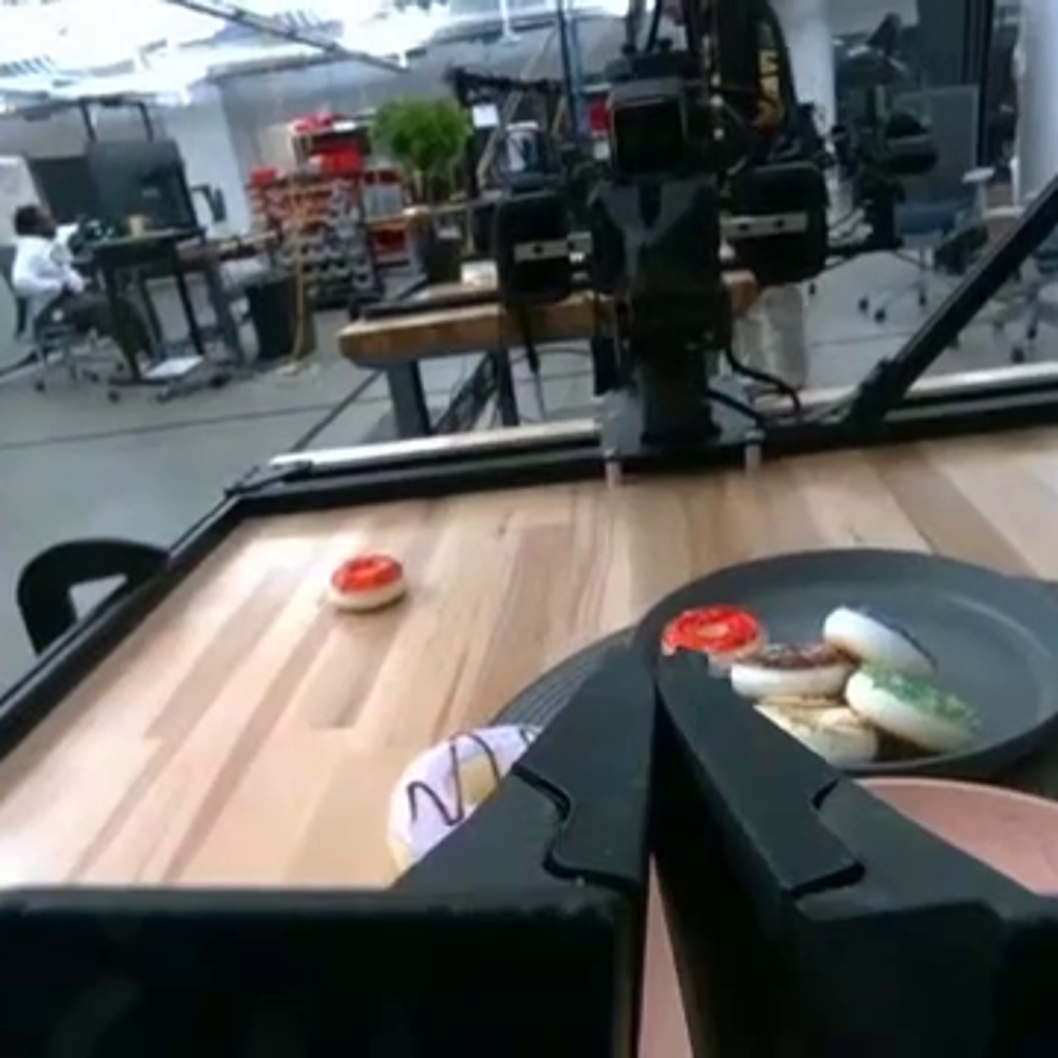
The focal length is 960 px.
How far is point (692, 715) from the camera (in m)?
0.09
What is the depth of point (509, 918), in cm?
3.5
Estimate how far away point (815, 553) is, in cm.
51.9
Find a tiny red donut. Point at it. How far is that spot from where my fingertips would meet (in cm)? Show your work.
Where the fingertips would meet: at (663, 704), depth ≈ 11.0 cm
Tiny red donut: at (715, 630), depth ≈ 45.6 cm
Ahead = object depth - fingertip depth = 45.6 - 11.0 = 34.6 cm
Right of the fingertips ≈ 5.7 cm
Down from the fingertips ≈ 2.5 cm
Distance = sqrt(ahead^2 + right^2 + down^2) = sqrt(34.6^2 + 5.7^2 + 2.5^2) = 35.2 cm
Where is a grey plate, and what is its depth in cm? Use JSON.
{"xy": [988, 621], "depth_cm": 45.7}
